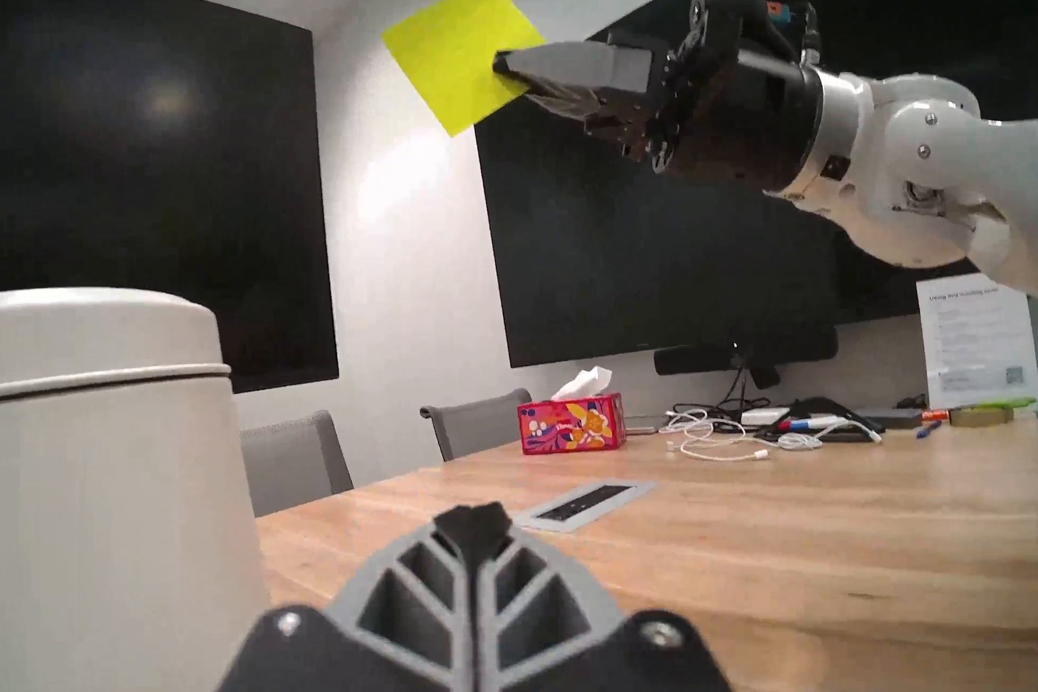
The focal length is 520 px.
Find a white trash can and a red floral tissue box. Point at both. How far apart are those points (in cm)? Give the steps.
White trash can: at (47, 438), depth ≈ 15.5 cm
Red floral tissue box: at (590, 423), depth ≈ 117.6 cm
Offset across the image ≈ 41.1 cm
Depth offset = 117.6 - 15.5 = 102.1 cm
Distance = sqrt(offset across the image^2 + depth offset^2) = sqrt(41.1^2 + 102.1^2) = 110.1 cm
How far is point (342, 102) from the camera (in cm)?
276.7
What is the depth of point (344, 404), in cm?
306.1
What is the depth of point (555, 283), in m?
1.684
